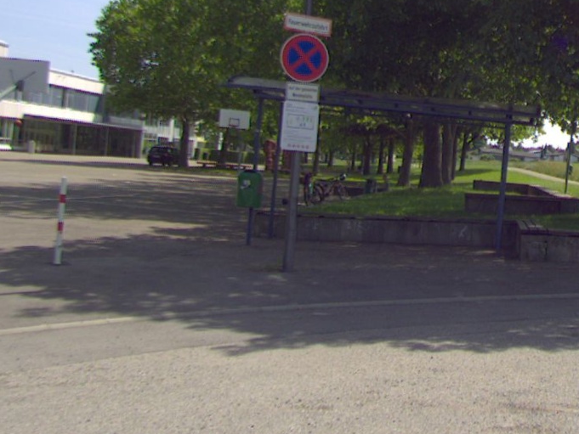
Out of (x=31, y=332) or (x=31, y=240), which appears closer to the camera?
(x=31, y=332)

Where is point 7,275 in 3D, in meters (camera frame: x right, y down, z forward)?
(-2.99, 0.60, 10.26)

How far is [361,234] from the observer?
15462 mm

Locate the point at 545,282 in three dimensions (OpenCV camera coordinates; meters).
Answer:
(3.25, 0.83, 10.48)

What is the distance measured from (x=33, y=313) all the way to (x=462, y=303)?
4.25 m

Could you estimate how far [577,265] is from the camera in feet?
38.8

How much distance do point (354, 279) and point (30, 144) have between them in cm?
7529

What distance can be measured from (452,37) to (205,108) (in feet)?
166

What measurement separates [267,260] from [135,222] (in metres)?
6.31

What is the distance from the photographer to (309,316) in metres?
8.58

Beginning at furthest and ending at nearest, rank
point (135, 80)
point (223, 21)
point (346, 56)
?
point (135, 80)
point (223, 21)
point (346, 56)

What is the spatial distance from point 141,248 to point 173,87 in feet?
143

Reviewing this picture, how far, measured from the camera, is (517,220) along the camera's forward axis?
1513 cm

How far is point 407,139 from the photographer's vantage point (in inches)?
1832

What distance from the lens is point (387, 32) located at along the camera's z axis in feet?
43.4

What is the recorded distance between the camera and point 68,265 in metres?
11.0

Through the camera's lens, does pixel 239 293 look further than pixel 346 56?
No

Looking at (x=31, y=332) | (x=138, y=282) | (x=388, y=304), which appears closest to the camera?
(x=31, y=332)

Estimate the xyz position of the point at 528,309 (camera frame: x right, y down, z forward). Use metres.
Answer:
(2.54, 0.97, 8.81)

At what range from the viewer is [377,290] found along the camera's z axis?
991 centimetres

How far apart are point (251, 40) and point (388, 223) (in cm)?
931

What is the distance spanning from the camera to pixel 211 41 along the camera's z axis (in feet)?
79.0

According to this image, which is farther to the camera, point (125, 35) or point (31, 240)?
point (125, 35)
